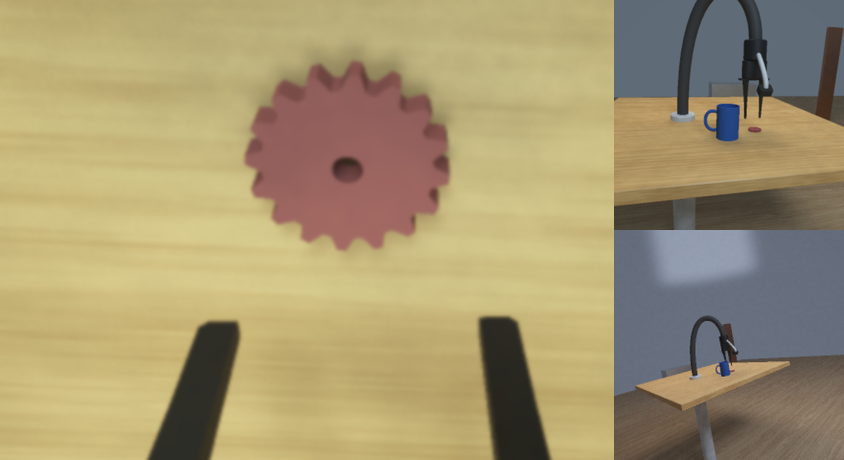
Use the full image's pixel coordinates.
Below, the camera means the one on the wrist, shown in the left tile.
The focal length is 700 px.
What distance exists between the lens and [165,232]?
6.80 inches

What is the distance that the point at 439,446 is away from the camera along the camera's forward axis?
209 mm

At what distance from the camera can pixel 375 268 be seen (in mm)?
171

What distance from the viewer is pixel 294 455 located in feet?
0.718

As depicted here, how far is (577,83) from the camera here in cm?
13.6

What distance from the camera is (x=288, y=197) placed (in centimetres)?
15.3

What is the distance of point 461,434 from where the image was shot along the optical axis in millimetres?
205
